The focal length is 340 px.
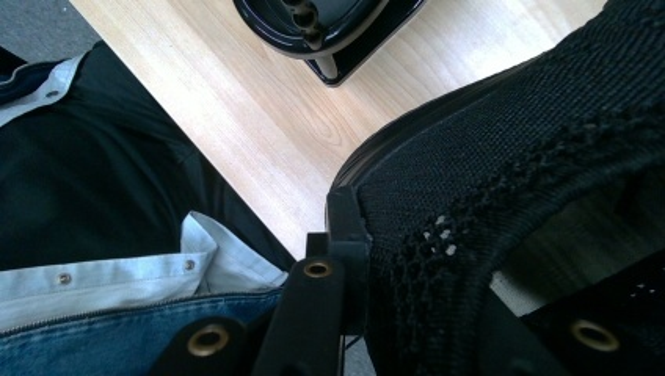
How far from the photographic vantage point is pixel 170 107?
14.55 inches

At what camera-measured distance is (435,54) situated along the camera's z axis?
33.0cm

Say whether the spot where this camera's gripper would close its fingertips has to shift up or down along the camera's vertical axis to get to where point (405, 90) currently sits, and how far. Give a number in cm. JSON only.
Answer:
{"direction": "up", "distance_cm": 10.3}

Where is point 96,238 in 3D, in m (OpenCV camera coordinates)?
(-0.247, 0.054, 0.355)

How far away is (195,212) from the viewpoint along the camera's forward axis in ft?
1.405

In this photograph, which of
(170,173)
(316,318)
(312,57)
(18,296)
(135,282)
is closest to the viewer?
(316,318)

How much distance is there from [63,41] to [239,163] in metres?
1.039

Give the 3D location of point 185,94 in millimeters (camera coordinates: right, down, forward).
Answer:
(-157, -100, 366)

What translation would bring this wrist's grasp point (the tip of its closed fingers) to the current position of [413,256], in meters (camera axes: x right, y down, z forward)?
(0.009, 0.008, -0.039)

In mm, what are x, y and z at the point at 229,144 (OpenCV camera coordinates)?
(-109, -46, 364)

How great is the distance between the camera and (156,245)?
1.271 feet

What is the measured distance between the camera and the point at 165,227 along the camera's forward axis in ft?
1.323

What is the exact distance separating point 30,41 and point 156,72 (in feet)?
3.371

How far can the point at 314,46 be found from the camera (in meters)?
0.233

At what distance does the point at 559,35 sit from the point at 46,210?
52.8cm

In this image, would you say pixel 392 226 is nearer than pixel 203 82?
Yes

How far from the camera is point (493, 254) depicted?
0.064 meters

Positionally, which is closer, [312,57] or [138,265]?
[312,57]

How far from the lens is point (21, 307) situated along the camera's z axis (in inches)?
11.69

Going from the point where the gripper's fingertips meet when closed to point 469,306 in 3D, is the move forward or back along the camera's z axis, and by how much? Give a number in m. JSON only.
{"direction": "back", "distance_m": 0.052}

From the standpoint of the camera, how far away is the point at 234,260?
0.435 m

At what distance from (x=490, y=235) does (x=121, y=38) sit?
439 mm

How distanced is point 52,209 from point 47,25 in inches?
39.77

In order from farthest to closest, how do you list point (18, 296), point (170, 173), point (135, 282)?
point (170, 173) > point (135, 282) > point (18, 296)

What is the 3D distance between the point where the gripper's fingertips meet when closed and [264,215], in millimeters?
266

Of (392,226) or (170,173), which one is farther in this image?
(170,173)

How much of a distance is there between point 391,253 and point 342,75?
0.933ft
